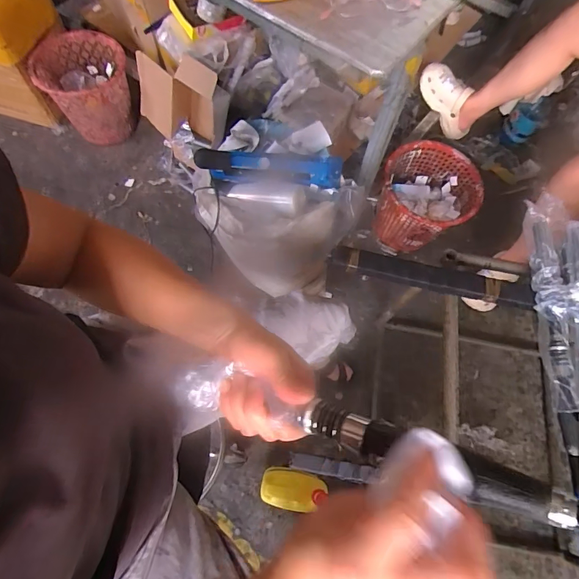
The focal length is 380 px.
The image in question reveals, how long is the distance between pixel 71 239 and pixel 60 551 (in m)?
0.251

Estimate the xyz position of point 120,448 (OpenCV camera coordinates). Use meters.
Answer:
(-0.144, 0.136, 0.324)

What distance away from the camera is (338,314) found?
634 millimetres

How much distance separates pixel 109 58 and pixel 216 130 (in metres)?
0.460

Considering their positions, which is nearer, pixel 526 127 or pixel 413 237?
pixel 413 237

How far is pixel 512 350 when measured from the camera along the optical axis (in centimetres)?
114.8

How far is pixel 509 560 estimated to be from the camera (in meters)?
0.937

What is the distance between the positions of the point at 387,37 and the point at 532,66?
772 millimetres

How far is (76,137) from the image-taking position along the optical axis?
135.1cm

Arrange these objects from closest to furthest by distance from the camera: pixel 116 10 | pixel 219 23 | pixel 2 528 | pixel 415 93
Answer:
1. pixel 2 528
2. pixel 219 23
3. pixel 116 10
4. pixel 415 93

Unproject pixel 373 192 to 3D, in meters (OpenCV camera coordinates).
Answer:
(0.271, -0.312, 1.219)

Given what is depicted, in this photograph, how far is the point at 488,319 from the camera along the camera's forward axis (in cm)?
121.2

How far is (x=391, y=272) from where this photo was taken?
0.675 metres

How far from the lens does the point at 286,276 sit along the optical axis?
3.182 ft

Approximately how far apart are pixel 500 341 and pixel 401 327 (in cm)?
30.5

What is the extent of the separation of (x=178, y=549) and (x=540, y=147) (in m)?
1.811

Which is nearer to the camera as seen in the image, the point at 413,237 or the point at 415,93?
the point at 413,237

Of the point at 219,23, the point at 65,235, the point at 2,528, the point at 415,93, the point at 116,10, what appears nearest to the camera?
the point at 2,528

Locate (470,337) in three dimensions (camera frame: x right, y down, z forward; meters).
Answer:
(0.553, 0.146, 1.154)

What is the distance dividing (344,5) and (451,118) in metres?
0.885

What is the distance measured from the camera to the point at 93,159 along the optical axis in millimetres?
1343

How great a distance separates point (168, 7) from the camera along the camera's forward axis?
1.095 metres

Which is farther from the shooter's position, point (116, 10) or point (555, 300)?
point (116, 10)
